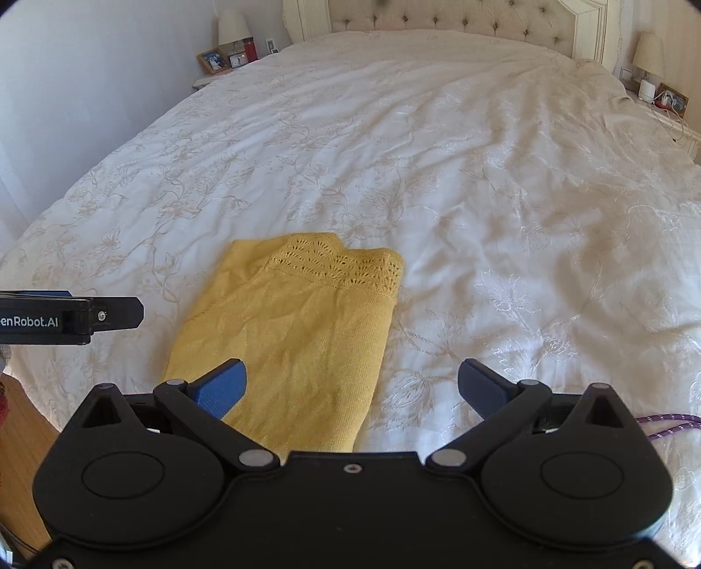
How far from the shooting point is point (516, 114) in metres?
0.60

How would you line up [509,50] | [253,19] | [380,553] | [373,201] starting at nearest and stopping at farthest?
[380,553]
[373,201]
[509,50]
[253,19]

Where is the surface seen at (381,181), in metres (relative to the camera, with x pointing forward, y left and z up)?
(0.457, -0.039, 0.155)

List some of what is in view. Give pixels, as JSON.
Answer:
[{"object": "purple cord", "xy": [675, 418]}]

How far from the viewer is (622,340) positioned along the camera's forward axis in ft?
0.78

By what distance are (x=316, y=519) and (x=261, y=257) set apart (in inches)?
13.20

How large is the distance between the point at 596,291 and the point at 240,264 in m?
0.40

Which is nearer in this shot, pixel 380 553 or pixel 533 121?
pixel 380 553

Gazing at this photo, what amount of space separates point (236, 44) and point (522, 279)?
6.543 ft

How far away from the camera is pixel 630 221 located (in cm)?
28.5

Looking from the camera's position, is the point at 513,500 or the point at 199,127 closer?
the point at 513,500

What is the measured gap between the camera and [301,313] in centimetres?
29.9

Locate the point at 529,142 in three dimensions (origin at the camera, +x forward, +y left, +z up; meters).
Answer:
(0.505, -0.330, 0.276)

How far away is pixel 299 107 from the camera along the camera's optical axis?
0.68 metres

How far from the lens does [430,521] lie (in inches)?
1.61

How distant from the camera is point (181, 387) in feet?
0.28

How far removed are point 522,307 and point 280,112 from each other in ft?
2.18

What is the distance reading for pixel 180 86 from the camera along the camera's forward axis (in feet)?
4.63
